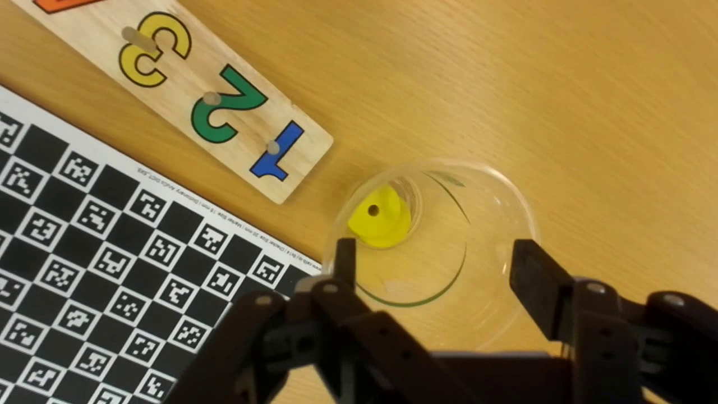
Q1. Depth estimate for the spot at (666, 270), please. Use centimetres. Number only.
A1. 33.4

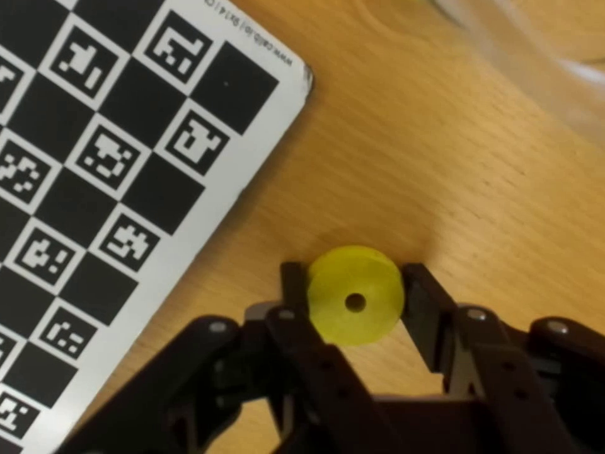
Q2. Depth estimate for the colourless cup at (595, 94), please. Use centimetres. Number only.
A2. 15.6

